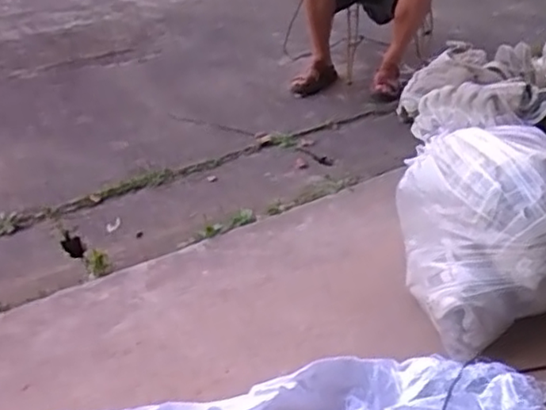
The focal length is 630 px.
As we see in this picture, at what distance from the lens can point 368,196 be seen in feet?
5.728

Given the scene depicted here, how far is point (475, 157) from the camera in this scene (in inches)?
49.77

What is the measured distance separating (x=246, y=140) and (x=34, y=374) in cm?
123.1

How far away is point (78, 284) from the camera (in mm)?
1459

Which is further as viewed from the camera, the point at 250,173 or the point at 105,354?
the point at 250,173

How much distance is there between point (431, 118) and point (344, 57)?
932 millimetres

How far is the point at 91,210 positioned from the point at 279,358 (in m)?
0.885

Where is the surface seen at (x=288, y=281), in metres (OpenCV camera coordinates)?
(0.034, 0.172, 1.413)

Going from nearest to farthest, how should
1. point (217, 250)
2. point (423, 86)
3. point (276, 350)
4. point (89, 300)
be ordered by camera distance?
point (276, 350), point (89, 300), point (217, 250), point (423, 86)

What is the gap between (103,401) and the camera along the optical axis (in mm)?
1122

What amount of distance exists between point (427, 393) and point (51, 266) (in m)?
1.011

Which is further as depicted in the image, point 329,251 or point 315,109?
point 315,109

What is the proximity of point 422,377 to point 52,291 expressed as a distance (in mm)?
866

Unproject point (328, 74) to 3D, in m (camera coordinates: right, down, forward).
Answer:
(0.235, -0.554, 2.659)

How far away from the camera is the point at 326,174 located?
197.4 cm

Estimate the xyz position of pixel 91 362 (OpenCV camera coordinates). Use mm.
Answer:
(-347, 301, 1204)

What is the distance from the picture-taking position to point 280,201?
5.677 ft

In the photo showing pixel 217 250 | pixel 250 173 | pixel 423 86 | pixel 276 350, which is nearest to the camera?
pixel 276 350

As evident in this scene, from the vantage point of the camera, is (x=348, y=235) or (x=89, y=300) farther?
(x=348, y=235)

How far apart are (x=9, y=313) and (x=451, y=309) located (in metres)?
0.912

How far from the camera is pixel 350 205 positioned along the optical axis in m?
1.709

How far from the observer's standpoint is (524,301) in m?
1.139

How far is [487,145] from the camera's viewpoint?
1.296 m
